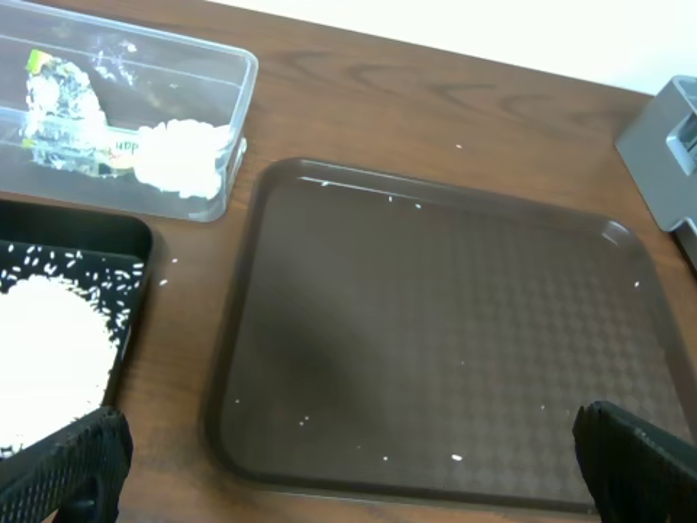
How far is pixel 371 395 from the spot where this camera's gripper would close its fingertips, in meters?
0.269

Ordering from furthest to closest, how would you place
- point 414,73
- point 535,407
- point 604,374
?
point 414,73 > point 604,374 > point 535,407

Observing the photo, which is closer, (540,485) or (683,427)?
(540,485)

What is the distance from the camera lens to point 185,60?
42.6cm

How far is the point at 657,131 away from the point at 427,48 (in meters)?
0.316

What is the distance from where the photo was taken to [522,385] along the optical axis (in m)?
0.384

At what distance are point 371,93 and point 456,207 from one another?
194 millimetres

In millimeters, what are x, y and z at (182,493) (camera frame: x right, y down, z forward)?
(-105, 147, 298)

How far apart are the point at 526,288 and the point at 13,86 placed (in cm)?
52.7

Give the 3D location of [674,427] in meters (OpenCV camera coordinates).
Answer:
(0.273, 0.139, 0.387)

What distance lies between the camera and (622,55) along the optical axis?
2.177ft

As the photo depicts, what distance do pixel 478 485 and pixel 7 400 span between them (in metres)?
0.322

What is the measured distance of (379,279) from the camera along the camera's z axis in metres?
0.418

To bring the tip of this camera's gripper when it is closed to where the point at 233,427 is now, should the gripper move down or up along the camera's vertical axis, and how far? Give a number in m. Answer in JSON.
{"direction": "down", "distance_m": 0.080}

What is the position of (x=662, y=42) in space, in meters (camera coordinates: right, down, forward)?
(0.438, -0.305, 0.645)

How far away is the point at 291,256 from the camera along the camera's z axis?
41.6 centimetres

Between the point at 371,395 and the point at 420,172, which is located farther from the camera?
the point at 420,172

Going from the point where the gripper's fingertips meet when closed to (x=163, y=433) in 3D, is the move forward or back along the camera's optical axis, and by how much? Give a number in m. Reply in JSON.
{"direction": "forward", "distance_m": 0.220}

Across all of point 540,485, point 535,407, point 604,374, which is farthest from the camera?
point 604,374

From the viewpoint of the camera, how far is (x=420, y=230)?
46.2 centimetres

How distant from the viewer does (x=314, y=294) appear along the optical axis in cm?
39.8

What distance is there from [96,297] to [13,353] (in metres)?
0.063

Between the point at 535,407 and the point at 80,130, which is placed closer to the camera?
the point at 80,130

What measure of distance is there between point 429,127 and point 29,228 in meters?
0.418

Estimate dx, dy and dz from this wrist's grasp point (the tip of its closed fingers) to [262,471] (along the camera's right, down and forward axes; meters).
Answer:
(-0.058, 0.105, 0.217)

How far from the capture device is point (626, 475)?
0.080m

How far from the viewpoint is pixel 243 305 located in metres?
0.379
